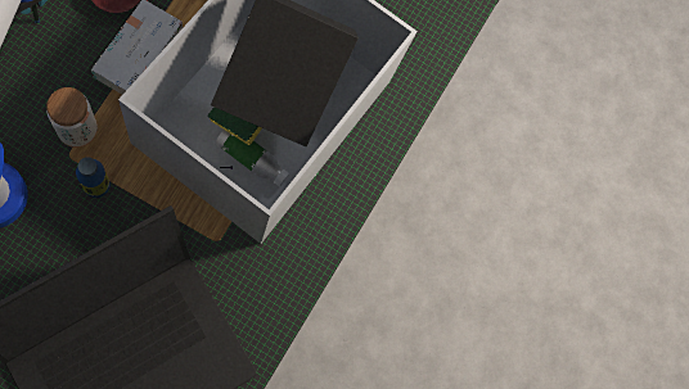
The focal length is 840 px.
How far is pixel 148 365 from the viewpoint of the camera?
4.575ft

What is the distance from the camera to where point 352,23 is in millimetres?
1495

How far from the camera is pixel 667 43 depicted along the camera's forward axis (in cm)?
260.9

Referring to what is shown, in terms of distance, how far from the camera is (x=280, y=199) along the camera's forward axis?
50.72 inches

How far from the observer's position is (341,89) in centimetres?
158.5

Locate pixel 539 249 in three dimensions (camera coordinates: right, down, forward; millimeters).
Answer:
(535, 152, 2377)

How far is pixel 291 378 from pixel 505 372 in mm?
571

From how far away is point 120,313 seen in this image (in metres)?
1.408

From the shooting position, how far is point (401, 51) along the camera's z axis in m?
1.398

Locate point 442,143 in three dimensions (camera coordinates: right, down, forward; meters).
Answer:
(0.277, -0.146, 2.413)

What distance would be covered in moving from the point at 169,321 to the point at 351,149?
456 mm

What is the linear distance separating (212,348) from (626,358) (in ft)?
4.437

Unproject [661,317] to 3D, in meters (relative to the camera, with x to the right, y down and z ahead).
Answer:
(0.861, 0.336, 2.382)

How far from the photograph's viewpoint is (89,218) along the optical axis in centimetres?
145.3

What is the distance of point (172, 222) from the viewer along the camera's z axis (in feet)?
4.246
